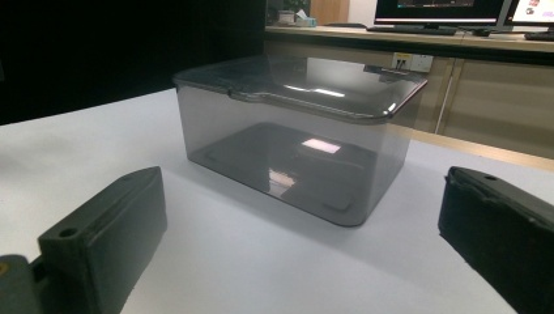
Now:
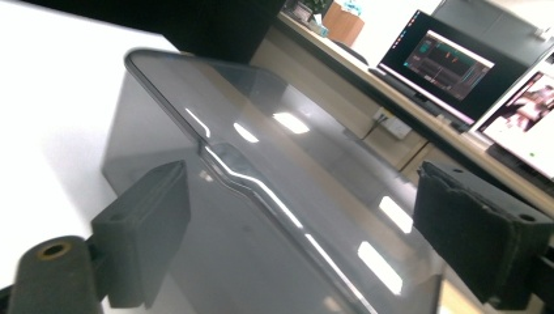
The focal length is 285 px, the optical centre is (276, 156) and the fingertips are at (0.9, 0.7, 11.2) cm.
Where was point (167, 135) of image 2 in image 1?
[212, 102]
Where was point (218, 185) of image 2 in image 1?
[247, 105]
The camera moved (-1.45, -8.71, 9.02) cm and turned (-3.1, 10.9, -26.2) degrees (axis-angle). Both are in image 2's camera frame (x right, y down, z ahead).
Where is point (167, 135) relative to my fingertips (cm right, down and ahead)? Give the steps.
Same point in image 1: (212, 102)
Lens distortion: small
Corrected for the turn = (212, 102) rotated by (3.1, -10.9, 26.2) degrees = (190, 46)
Shift in y = 46 − 135 = -89 px
Pixels from centre = 46 − 156 = -110 px
Depth = (focal length × move down − pixels from centre × move ahead) ÷ shift = (285 × (-8.71) − (-110) × 9.02) ÷ (-89) = (-2482.35 − (-992.2)) ÷ (-89) = -1490.15 ÷ (-89) = 16.7 cm
Right of the camera = (x − centre x) × depth ÷ focal length = (167 − 276) × 16.7 ÷ 285 = -6.4 cm
Down from the camera = (y − centre y) × depth ÷ focal length = (135 − 156) × 16.7 ÷ 285 = -1.2 cm
Offset = (right, down, depth) − fingertips = (-6.4, -1.2, 16.7) − (0.9, 0.7, 11.2) = (-7.3, -1.9, 5.5) cm
Between the fingers? no
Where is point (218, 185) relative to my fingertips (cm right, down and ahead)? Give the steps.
Same point in image 1: (247, 105)
Lens distortion: small
Corrected for the turn = (247, 105) rotated by (3.1, -10.9, 26.2) degrees = (222, 67)
Shift in y = 67 − 185 = -118 px
Pixels from centre = 67 − 156 = -89 px
Depth = (focal length × move down − pixels from centre × move ahead) ÷ shift = (285 × (-8.71) − (-89) × 9.02) ÷ (-118) = (-2482.35 − (-802.78)) ÷ (-118) = -1679.57 ÷ (-118) = 14.2 cm
Right of the camera = (x − centre x) × depth ÷ focal length = (218 − 276) × 14.2 ÷ 285 = -2.9 cm
Down from the camera = (y − centre y) × depth ÷ focal length = (185 − 156) × 14.2 ÷ 285 = 1.4 cm
Offset = (right, down, depth) − fingertips = (-2.9, 1.4, 14.2) − (0.9, 0.7, 11.2) = (-3.8, 0.7, 3.0) cm
Between the fingers? no
